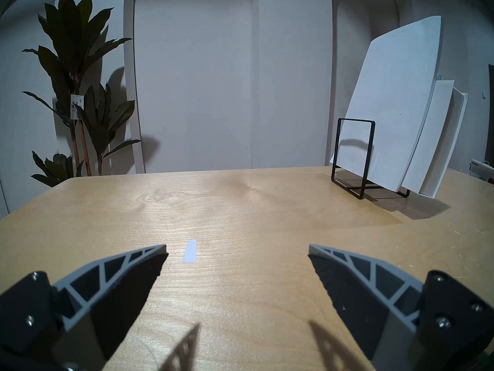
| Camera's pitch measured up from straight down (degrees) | 71 |
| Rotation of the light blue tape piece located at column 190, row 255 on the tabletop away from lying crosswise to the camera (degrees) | 78 |
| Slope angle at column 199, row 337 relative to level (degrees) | 0 |
